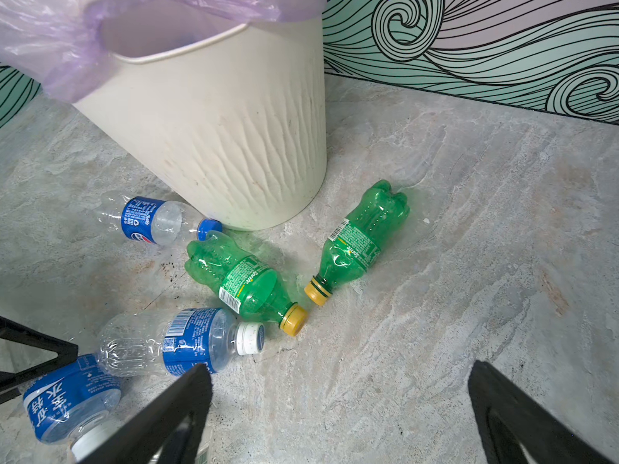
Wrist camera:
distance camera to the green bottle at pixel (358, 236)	11.5 in
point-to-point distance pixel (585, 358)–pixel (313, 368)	11.9 in
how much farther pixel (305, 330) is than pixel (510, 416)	10.0 in
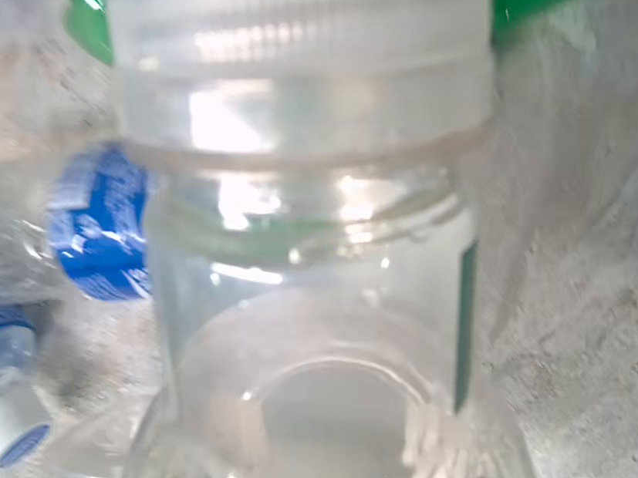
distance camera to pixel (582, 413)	7.8 in
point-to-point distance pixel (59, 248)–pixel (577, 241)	7.7 in
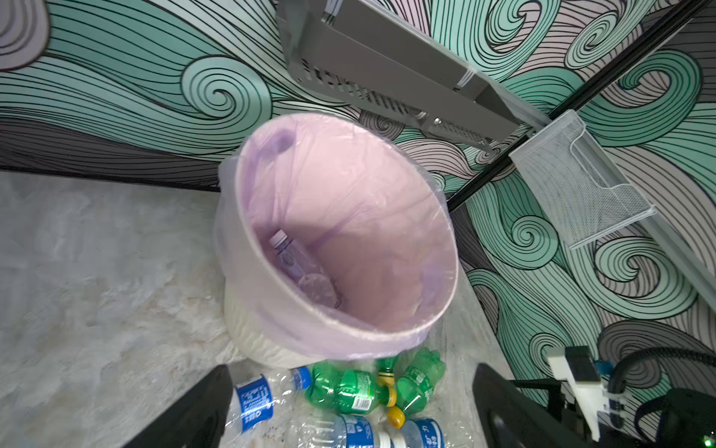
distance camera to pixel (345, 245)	18.9 in
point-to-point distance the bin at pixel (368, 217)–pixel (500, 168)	22.2 in
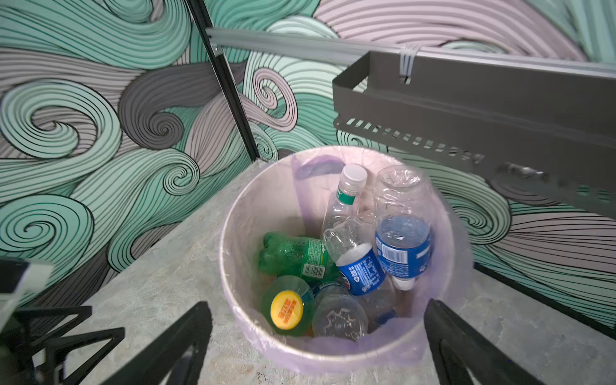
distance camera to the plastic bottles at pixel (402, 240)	10.3 in
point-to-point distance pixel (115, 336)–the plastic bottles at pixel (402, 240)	15.2 in
